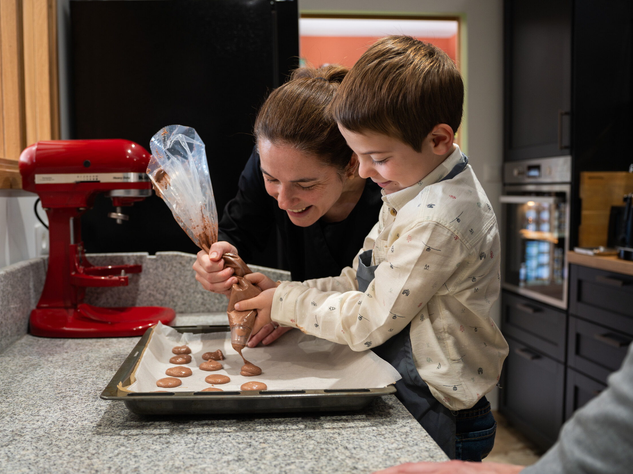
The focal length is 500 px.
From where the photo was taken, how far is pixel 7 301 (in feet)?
3.41

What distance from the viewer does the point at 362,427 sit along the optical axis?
0.63 meters

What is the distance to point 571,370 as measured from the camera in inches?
89.2

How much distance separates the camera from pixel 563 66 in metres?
2.37

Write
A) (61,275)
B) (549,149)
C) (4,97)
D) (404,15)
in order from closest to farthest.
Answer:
(61,275), (4,97), (549,149), (404,15)

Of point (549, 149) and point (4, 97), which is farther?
point (549, 149)

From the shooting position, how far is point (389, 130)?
0.76m

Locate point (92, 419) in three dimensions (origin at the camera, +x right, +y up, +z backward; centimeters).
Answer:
(-29, -24, -66)

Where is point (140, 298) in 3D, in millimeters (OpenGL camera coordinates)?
(-470, -164, -1345)

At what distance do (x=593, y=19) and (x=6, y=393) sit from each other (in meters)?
2.59

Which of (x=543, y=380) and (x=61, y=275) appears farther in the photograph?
(x=543, y=380)

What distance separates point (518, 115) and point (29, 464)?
278 centimetres

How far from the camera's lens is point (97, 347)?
3.36 ft

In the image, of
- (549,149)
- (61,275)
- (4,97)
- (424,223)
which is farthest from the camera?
(549,149)

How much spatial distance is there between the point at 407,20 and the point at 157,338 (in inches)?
104

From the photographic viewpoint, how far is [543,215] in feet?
8.37

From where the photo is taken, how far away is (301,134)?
3.13ft

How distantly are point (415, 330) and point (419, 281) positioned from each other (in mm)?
88

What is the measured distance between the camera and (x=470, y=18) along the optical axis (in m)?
2.88

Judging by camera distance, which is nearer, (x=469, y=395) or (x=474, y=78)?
(x=469, y=395)

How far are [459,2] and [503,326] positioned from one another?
1.85 meters

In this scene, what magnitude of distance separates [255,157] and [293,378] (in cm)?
69

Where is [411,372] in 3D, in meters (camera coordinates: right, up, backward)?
(0.14, -0.20, -0.74)
